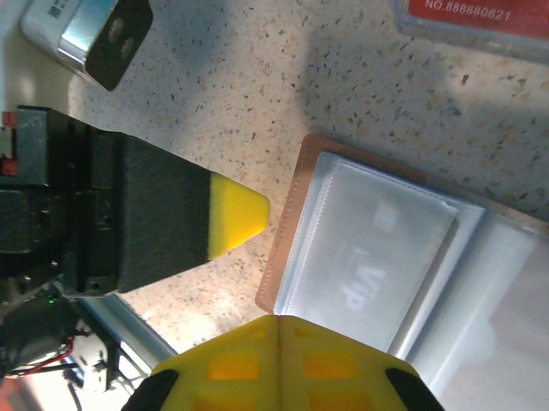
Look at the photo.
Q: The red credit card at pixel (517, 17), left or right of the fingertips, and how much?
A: right: 0.076 metres
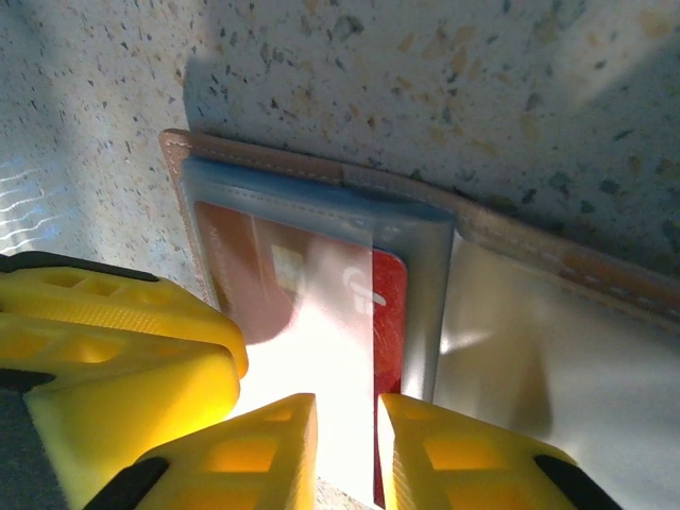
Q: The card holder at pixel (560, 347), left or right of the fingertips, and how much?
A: right: 0.032 metres
